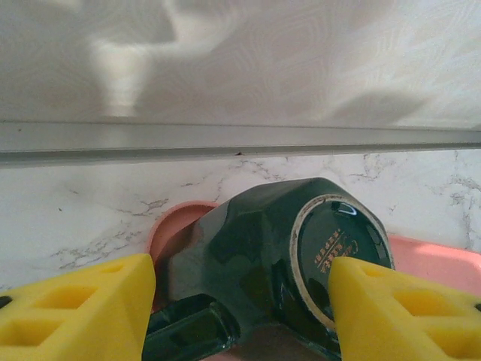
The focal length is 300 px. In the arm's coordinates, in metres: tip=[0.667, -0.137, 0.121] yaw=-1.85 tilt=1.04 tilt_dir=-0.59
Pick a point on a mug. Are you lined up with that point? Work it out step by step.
Mug: at (256, 248)
Where the gripper would land if it went straight down: (242, 271)
Error right in the image ≈ 0.002 m
Error up in the image ≈ 0.007 m
Image right, in the arm's axes = (cos(yaw), sin(yaw)) = (cos(-1.85), sin(-1.85)) = (-0.276, -0.961)
Image up, in the arm's axes = (-sin(yaw), cos(yaw)) = (0.961, -0.276)
Move = error right × image right + error up × image up = 0.002 × (-0.276, -0.961) + 0.007 × (0.961, -0.276) = (0.006, -0.004) m
Goal = tip + move = (0.667, -0.137) + (0.006, -0.004) = (0.673, -0.141) m
Length of the move = √(0.006² + (-0.004)²) = 0.007 m
Lined up (within 0.02 m)? 0.007 < 0.02, so yes
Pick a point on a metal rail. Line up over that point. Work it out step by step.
Metal rail: at (225, 139)
Where the gripper would land if it went straight down: (242, 271)
Error right in the image ≈ 0.039 m (measured in the arm's xy plane; from this camera angle, the point appears left of the landing spot)
Error up in the image ≈ 0.126 m
Image right, in the arm's axes = (cos(yaw), sin(yaw)) = (cos(-1.85), sin(-1.85)) = (-0.276, -0.961)
Image up, in the arm's axes = (-sin(yaw), cos(yaw)) = (0.961, -0.276)
Move = error right × image right + error up × image up = 0.039 × (-0.276, -0.961) + 0.126 × (0.961, -0.276) = (0.110, -0.072) m
Goal = tip + move = (0.667, -0.137) + (0.110, -0.072) = (0.777, -0.209) m
Length of the move = √(0.110² + (-0.072)²) = 0.131 m
Lined up already (within 0.02 m)? 0.131 ≥ 0.02, so no
